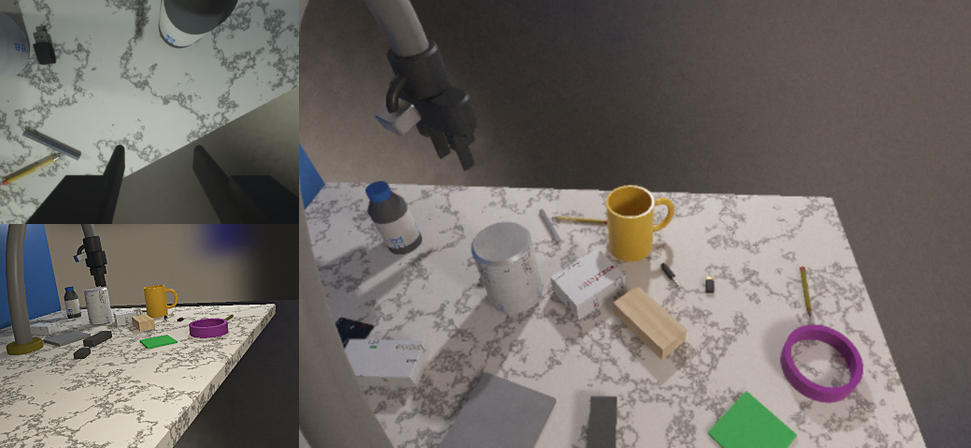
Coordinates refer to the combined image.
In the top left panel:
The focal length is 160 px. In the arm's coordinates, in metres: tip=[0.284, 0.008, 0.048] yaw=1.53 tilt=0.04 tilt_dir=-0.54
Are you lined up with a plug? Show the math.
Plug: at (43, 49)
Going straight down, the gripper lands at: (154, 119)
Gap right in the image ≈ -0.128 m
Gap up in the image ≈ 0.084 m
Image right, in the arm's axes = (cos(yaw), sin(yaw)) = (cos(1.53), sin(1.53)) = (0.041, 0.999)
Image up, in the arm's axes = (-sin(yaw), cos(yaw)) = (-0.999, 0.041)
Move = gap right × image right + gap up × image up = -0.128 × (0.041, 0.999) + 0.084 × (-0.999, 0.041) = (-0.089, -0.124) m
New position = tip + move = (0.284, 0.008) + (-0.089, -0.124) = (0.195, -0.116) m
Length of the move = √((-0.089)² + (-0.124)²) = 0.153 m
Lined up (within 0.02 m)? 0.153 ≥ 0.02, so no
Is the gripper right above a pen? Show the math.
Pen: at (30, 170)
Going straight down, the gripper lands at: (154, 119)
Gap right in the image ≈ -0.171 m
Gap up in the image ≈ -0.074 m
Image right, in the arm's axes = (cos(yaw), sin(yaw)) = (cos(1.53), sin(1.53)) = (0.041, 0.999)
Image up, in the arm's axes = (-sin(yaw), cos(yaw)) = (-0.999, 0.041)
Move = gap right × image right + gap up × image up = -0.171 × (0.041, 0.999) + (-0.074) × (-0.999, 0.041) = (0.067, -0.174) m
New position = tip + move = (0.284, 0.008) + (0.067, -0.174) = (0.351, -0.166) m
Length of the move = √(0.067² + (-0.174)²) = 0.186 m
Lined up (within 0.02 m)? 0.186 ≥ 0.02, so no
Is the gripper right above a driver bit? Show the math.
Driver bit: at (51, 144)
Going straight down, the gripper lands at: (154, 119)
Gap right in the image ≈ -0.137 m
Gap up in the image ≈ -0.036 m
Image right, in the arm's axes = (cos(yaw), sin(yaw)) = (cos(1.53), sin(1.53)) = (0.041, 0.999)
Image up, in the arm's axes = (-sin(yaw), cos(yaw)) = (-0.999, 0.041)
Move = gap right × image right + gap up × image up = -0.137 × (0.041, 0.999) + (-0.036) × (-0.999, 0.041) = (0.030, -0.138) m
New position = tip + move = (0.284, 0.008) + (0.030, -0.138) = (0.314, -0.130) m
Length of the move = √(0.030² + (-0.138)²) = 0.141 m
Lined up (within 0.02 m)? 0.141 ≥ 0.02, so no
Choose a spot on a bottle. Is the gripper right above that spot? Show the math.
Bottle: at (191, 19)
Going straight down, the gripper lands at: (154, 119)
Gap right in the image ≈ 0.019 m
Gap up in the image ≈ 0.093 m
Image right, in the arm's axes = (cos(yaw), sin(yaw)) = (cos(1.53), sin(1.53)) = (0.041, 0.999)
Image up, in the arm's axes = (-sin(yaw), cos(yaw)) = (-0.999, 0.041)
Move = gap right × image right + gap up × image up = 0.019 × (0.041, 0.999) + 0.093 × (-0.999, 0.041) = (-0.092, 0.023) m
New position = tip + move = (0.284, 0.008) + (-0.092, 0.023) = (0.192, 0.031) m
Length of the move = √((-0.092)² + 0.023²) = 0.095 m
Lined up (within 0.02 m)? 0.095 ≥ 0.02, so no
